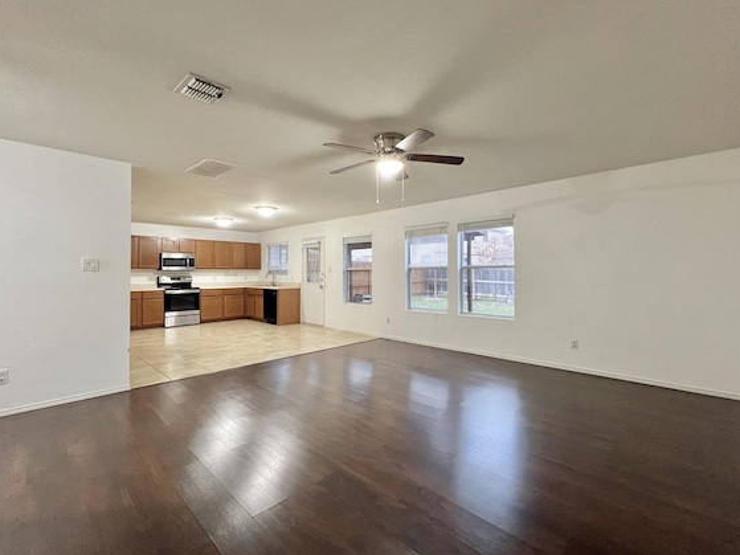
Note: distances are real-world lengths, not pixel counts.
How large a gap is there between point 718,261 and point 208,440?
15.7 ft

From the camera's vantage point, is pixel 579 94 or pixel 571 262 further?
pixel 571 262

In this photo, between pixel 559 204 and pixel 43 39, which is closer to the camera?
pixel 43 39

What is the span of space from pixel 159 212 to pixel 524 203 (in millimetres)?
6438

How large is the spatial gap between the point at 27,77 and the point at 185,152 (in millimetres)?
1303

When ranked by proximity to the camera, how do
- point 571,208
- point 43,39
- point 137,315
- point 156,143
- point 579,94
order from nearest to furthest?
point 43,39, point 579,94, point 156,143, point 571,208, point 137,315

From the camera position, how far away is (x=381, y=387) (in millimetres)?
3706

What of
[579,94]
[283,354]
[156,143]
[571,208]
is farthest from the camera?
[283,354]

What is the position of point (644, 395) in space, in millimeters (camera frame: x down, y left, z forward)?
(1159, -2697, 3365)

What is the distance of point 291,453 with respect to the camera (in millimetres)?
2356

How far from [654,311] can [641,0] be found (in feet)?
10.8

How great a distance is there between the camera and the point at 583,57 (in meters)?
1.83

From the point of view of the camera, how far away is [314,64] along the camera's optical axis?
1.93 meters

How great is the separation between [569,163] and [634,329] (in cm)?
195

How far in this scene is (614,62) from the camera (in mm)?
1878

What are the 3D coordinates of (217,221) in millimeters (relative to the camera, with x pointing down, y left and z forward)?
(-1243, 3397, 7749)

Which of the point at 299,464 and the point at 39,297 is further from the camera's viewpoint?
the point at 39,297

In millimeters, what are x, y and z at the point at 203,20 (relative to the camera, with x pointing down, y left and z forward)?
(-1183, 767, 1585)

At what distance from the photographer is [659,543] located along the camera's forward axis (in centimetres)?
155

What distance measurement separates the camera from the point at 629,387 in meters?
3.61

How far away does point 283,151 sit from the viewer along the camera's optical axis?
3.33 metres

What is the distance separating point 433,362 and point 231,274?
6825 mm

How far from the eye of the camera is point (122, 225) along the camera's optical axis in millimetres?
3631
